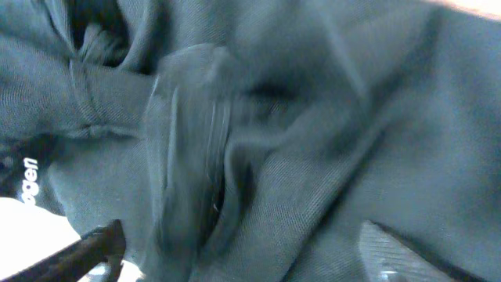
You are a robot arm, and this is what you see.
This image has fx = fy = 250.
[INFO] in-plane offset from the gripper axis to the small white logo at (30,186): 0.137 m to the left / 0.021 m down
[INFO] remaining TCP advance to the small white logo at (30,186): 0.059 m
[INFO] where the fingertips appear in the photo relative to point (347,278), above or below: above
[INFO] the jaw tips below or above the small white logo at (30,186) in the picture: below
